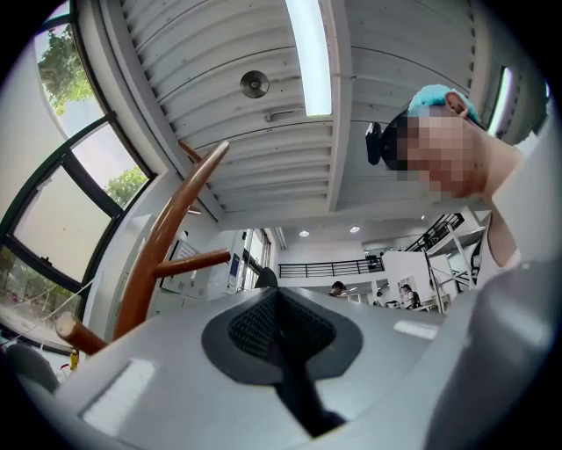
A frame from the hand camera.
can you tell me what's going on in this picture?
it's a fisheye view inside a bright, high-ceilinged room, with a dark gripper over a grey surface, a brown wooden pegged stand on the left and a person with a blurred face leaning in on the right.
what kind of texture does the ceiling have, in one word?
ridged
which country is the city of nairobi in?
nairobi is in kenya.
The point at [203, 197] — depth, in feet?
I'd say 6 ft.
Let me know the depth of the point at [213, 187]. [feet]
The point at [213, 187] sits about 6 ft away.
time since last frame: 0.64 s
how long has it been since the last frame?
it's been 0.64 s since the last frame.
